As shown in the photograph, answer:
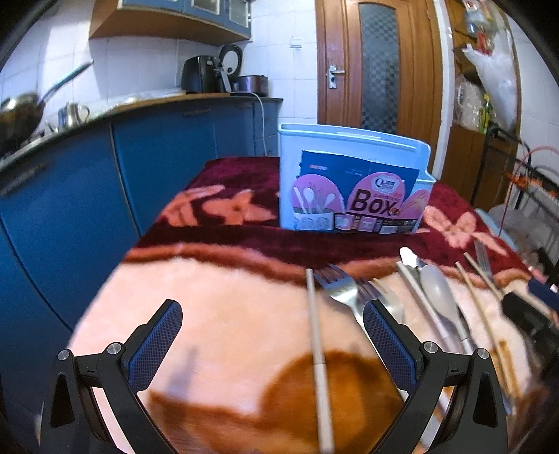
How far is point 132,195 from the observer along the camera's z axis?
536 millimetres

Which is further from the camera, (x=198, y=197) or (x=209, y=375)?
(x=198, y=197)

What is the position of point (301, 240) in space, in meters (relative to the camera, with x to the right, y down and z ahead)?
(0.028, 0.002, 0.222)

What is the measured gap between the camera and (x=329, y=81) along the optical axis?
1.11 meters

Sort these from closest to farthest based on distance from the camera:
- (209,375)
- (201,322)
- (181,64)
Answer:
(209,375), (201,322), (181,64)

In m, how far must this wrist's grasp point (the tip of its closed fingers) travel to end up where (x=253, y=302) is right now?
0.04

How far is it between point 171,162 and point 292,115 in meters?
1.06

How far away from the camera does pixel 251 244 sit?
0.22 meters

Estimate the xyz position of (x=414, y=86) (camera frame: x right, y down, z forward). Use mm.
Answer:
(905, -985, 907)

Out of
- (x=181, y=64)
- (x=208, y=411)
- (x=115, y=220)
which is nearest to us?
(x=208, y=411)

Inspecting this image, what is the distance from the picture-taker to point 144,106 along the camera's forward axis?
451 mm

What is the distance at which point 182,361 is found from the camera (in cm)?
11.8

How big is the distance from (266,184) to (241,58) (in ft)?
5.00

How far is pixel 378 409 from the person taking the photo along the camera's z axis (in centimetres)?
8.7

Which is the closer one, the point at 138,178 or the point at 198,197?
the point at 198,197

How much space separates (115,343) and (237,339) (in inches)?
3.41

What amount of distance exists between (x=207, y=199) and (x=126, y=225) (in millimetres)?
415

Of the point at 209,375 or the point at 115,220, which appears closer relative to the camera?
the point at 209,375

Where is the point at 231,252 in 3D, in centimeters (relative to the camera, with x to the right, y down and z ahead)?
(-4.3, 1.3, 21.0)

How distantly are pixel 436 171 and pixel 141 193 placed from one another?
167.8 centimetres

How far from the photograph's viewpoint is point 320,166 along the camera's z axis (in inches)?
7.41

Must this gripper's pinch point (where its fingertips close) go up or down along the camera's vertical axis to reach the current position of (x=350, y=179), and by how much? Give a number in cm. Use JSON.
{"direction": "up", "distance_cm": 9.1}

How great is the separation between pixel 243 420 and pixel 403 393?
0.10 m

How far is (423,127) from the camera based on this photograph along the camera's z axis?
1041 mm

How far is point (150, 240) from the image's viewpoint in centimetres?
23.4

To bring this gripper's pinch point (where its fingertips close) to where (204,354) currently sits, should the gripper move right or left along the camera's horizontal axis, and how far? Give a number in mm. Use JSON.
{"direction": "left", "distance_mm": 47}

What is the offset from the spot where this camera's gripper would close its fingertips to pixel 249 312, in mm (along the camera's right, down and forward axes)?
(-18, 20, 25)
